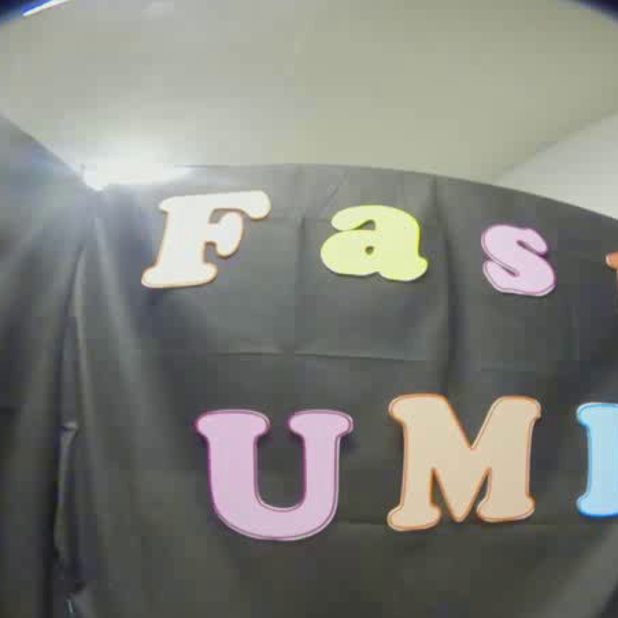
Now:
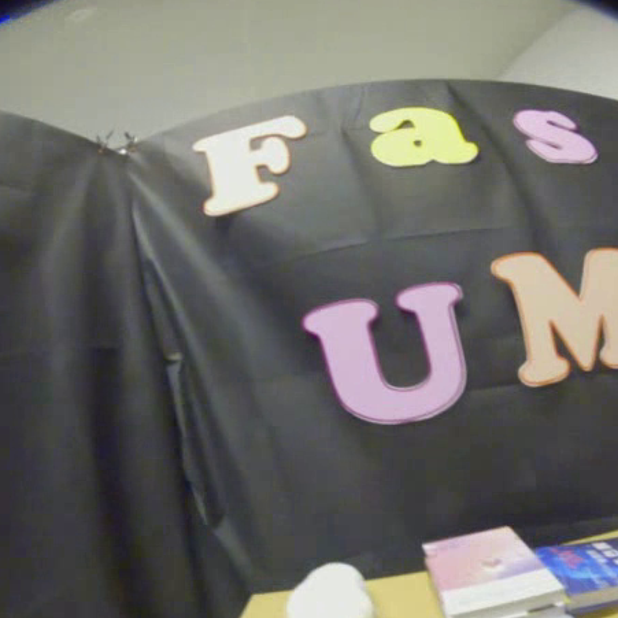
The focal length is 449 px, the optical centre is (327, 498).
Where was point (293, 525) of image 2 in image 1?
[146, 610]
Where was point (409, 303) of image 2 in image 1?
[299, 426]
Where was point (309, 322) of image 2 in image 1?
[201, 424]
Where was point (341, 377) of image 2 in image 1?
[219, 484]
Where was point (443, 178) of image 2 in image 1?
[378, 295]
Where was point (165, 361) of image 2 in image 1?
[61, 427]
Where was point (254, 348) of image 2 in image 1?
[144, 436]
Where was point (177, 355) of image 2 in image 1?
[74, 424]
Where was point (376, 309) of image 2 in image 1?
[267, 425]
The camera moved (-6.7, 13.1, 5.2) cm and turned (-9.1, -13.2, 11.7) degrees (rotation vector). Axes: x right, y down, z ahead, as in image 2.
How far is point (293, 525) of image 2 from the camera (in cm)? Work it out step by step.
Match in image 1: (146, 610)
Lens distortion: too large to triangulate
Estimated depth ~ 103.0 cm
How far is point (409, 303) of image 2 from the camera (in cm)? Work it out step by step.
Match in image 1: (299, 426)
Lens distortion: too large to triangulate
Estimated depth ~ 86.2 cm
